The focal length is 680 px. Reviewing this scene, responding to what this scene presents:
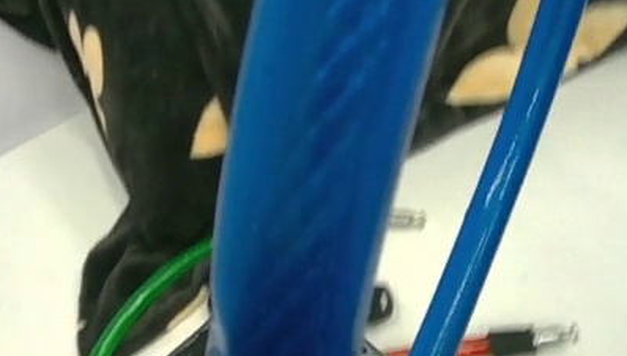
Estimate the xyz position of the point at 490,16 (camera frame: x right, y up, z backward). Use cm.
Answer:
(12.9, 11.8, -50.5)

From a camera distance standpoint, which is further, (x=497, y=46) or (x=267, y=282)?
(x=497, y=46)

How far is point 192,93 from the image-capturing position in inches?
17.48

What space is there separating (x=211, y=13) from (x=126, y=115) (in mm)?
98

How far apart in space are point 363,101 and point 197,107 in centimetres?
40.0

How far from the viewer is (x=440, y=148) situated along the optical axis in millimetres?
518

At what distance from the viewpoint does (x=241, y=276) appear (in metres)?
0.059

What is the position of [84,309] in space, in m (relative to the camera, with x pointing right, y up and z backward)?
(-0.171, -0.098, -0.498)

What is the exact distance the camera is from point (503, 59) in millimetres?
529

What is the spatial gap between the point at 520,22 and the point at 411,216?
0.576 ft

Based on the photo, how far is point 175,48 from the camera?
447 mm

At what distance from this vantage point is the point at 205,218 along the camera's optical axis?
0.482 metres

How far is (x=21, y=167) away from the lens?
2.150 feet

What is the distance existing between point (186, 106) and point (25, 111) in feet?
1.082

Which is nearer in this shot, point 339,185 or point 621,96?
point 339,185

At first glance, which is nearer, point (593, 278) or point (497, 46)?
point (593, 278)

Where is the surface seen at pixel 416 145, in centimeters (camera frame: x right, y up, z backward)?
(7.7, 2.4, -51.6)

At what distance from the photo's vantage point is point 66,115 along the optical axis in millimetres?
697

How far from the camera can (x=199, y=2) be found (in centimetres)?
43.5

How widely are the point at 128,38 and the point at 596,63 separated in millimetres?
350

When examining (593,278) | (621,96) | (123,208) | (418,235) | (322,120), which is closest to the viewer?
(322,120)

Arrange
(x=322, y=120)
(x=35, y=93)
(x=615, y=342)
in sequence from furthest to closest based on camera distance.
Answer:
(x=35, y=93) → (x=615, y=342) → (x=322, y=120)

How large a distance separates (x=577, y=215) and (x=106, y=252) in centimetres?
33.9
